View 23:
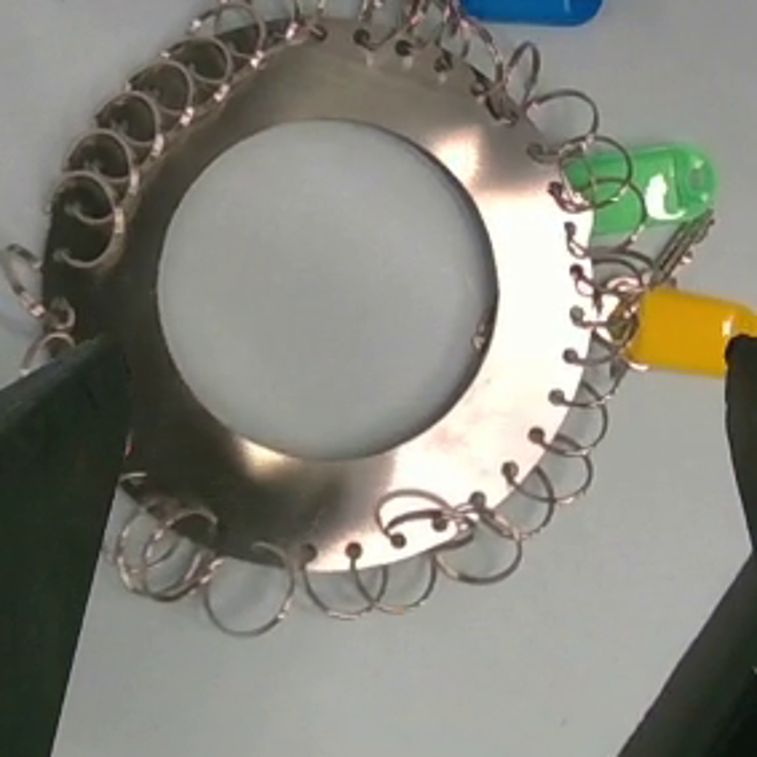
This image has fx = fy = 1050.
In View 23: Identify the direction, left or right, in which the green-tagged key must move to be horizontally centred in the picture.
left
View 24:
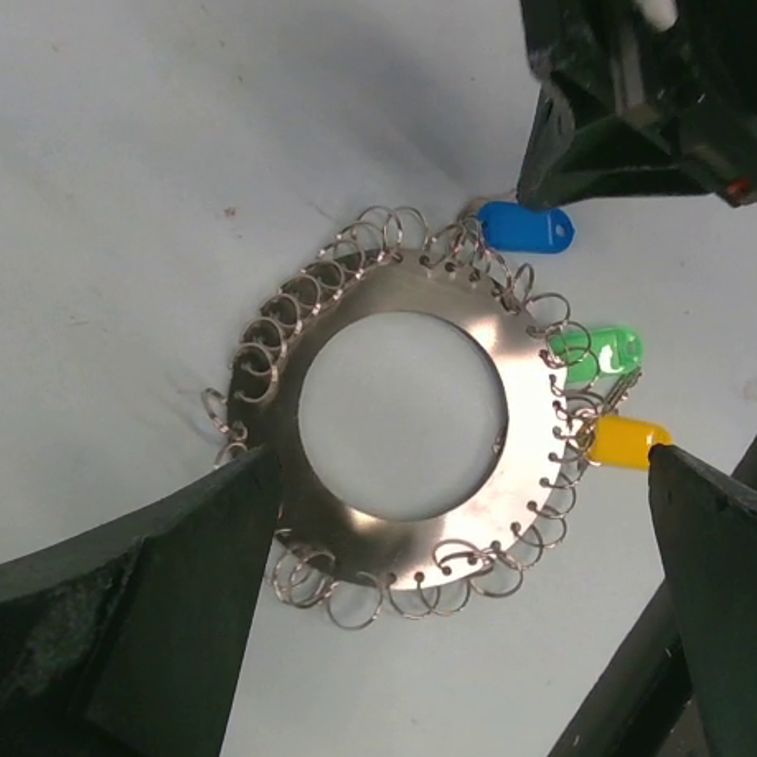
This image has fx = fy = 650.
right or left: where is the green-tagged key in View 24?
right
